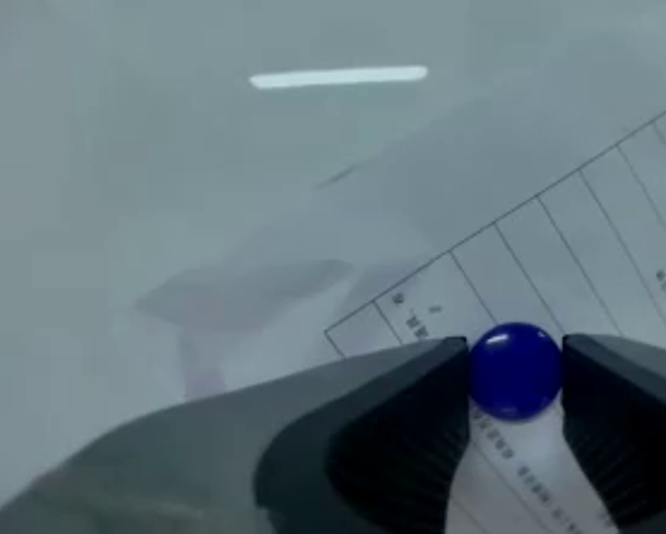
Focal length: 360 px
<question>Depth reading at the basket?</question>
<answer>not in view</answer>
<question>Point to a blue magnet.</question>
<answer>515,371</answer>
